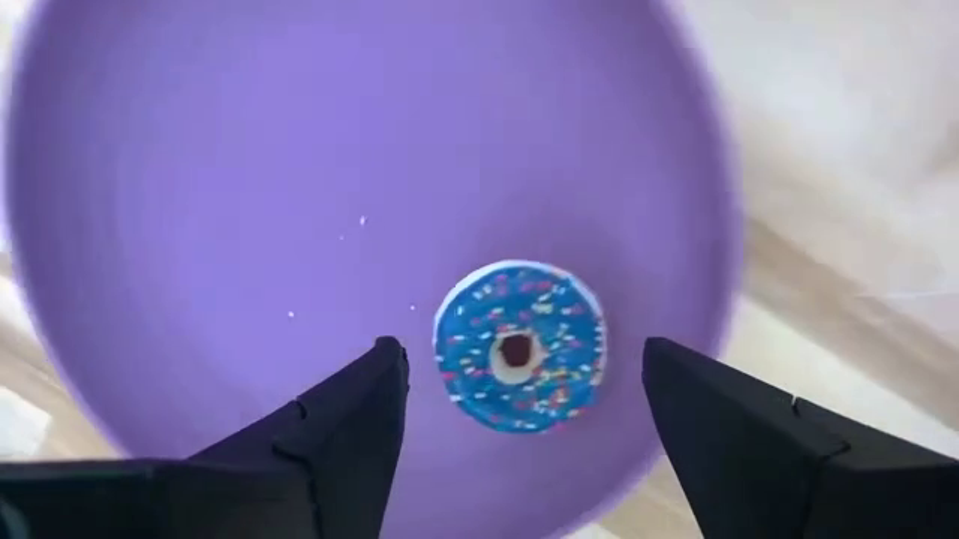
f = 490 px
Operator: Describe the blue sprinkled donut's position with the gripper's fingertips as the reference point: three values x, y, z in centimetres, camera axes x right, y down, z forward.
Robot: -0.1, -0.4, 2.3
